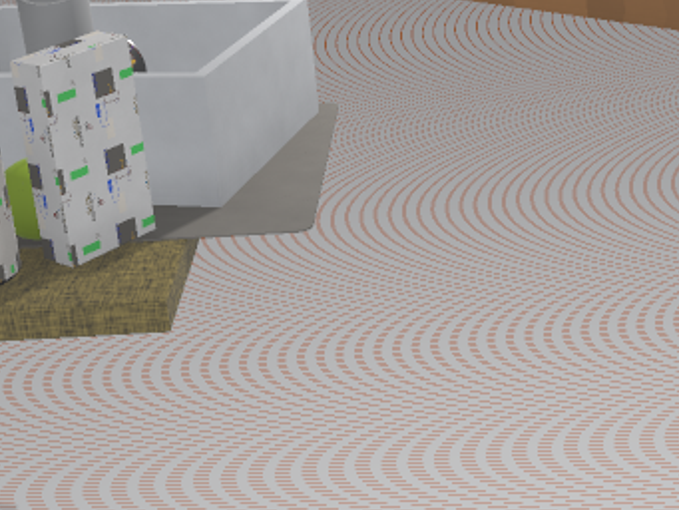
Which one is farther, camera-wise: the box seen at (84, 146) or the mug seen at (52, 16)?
That would be the mug.
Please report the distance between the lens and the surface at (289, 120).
That's 1.44 metres.
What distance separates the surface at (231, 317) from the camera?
Looks like 2.93 metres.
